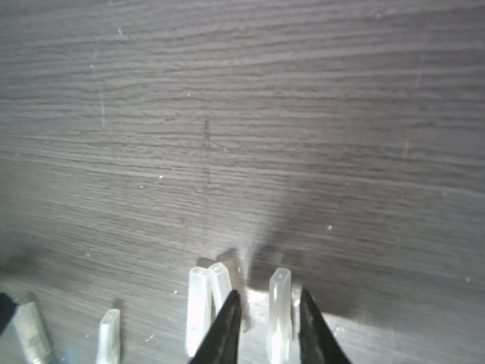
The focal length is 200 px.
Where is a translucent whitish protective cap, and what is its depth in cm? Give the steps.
Location: (280, 282)
Endpoints: (268, 315), (290, 316)
Size in pixels = √((290 − 268)² + (316 − 315)²) = 22 px
Physical size ≈ 1.0 cm
Depth = focal length × physical size ÷ size in pixels = 200 × 1.0 ÷ 22 = 9.1 cm
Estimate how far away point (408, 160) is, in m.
0.08
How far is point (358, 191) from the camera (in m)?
0.08
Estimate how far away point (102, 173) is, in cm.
11.8
